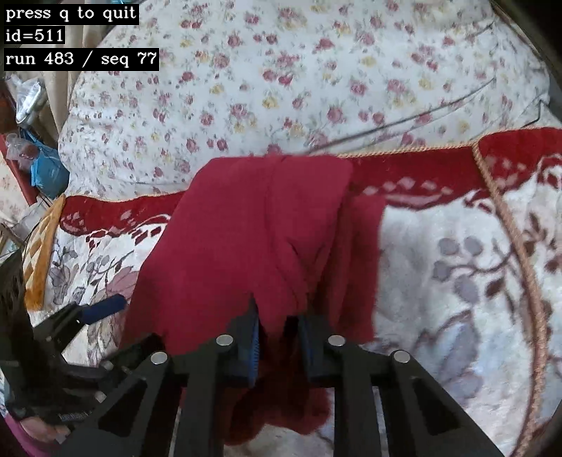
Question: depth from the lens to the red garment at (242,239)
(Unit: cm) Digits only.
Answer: 15

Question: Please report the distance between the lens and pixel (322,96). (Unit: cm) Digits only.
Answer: 26

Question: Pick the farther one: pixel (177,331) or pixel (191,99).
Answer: pixel (191,99)

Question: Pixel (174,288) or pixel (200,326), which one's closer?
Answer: pixel (200,326)

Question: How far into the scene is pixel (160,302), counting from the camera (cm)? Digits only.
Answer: 15

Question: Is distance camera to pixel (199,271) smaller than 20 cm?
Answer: Yes

